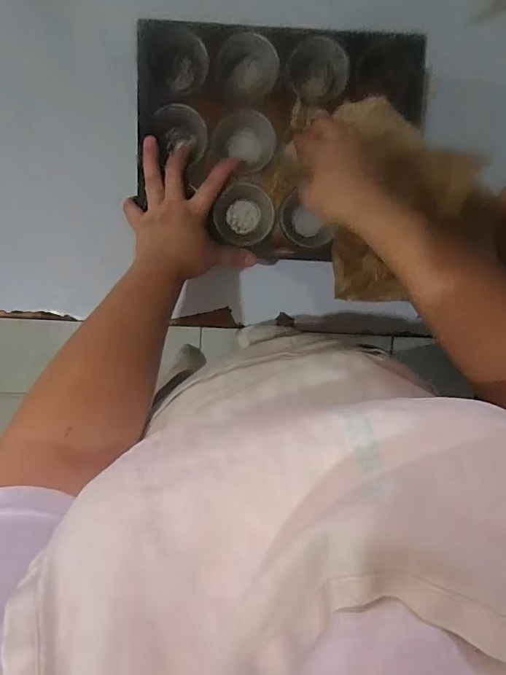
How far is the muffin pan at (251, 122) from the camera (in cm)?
54.0
